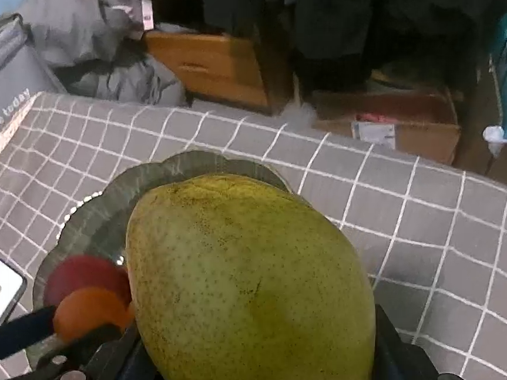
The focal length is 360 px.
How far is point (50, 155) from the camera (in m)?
0.40
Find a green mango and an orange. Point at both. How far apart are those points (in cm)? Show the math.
Green mango: at (254, 299), depth ≈ 7.9 cm
Orange: at (84, 309), depth ≈ 17.0 cm
Difference in the image plane ≈ 9.5 cm
Depth difference = 17.0 - 7.9 = 9.1 cm
Straight-line distance = sqrt(difference in the image plane^2 + depth difference^2) = sqrt(9.5^2 + 9.1^2) = 13.2 cm
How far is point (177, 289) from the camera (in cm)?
8.4
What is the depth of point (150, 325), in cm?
8.9
